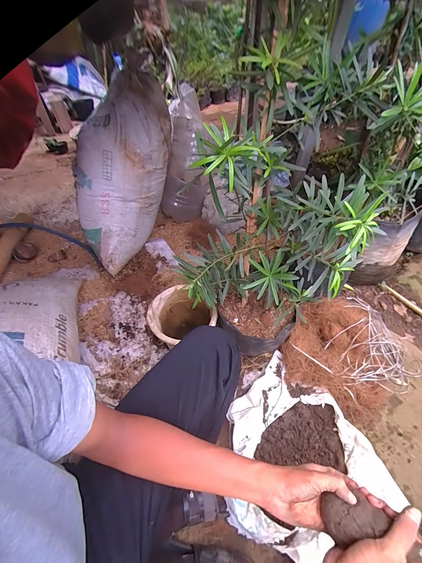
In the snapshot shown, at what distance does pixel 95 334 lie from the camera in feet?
3.044

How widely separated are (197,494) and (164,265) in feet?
2.763

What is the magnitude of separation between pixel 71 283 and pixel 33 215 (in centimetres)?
64.5

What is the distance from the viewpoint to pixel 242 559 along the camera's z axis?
1.763 feet

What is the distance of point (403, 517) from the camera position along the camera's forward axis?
30.8 centimetres

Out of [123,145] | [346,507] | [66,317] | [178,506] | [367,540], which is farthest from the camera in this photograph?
[123,145]

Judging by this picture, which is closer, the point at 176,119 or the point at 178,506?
the point at 178,506

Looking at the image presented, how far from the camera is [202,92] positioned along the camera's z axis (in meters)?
2.259

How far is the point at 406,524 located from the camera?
30.3 centimetres

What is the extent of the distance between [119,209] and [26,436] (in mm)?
935

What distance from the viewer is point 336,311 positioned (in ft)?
2.627

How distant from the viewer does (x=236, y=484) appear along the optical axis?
373 millimetres

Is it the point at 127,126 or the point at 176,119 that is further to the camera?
the point at 176,119

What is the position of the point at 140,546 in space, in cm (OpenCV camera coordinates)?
(-10.6, 39.9, 38.0)

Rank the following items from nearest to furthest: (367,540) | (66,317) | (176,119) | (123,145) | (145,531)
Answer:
(367,540) → (145,531) → (66,317) → (123,145) → (176,119)

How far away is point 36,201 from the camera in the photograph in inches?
56.13

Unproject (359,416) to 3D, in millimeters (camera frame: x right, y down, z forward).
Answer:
(412, 375, 700)

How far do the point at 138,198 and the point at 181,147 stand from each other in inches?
11.92

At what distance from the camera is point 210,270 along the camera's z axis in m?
0.604

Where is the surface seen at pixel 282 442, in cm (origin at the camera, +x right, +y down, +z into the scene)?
(18.5, 41.7, 65.4)

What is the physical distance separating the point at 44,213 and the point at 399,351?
171.1cm

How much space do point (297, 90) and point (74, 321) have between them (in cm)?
84.1
